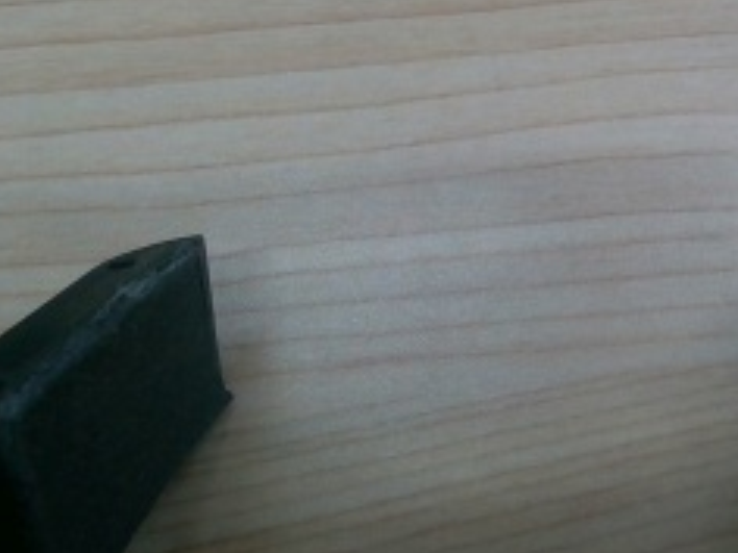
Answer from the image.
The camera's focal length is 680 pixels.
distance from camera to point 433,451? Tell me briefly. Maybe 9.6 cm.
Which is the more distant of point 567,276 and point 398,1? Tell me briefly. point 398,1
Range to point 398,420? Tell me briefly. Around 9.8 cm.
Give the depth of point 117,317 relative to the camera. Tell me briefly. It's roughly 7.2 cm from the lens.
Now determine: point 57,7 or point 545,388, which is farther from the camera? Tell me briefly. Point 57,7 is deeper.
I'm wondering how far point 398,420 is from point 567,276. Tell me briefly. Roughly 3.4 cm in a straight line.
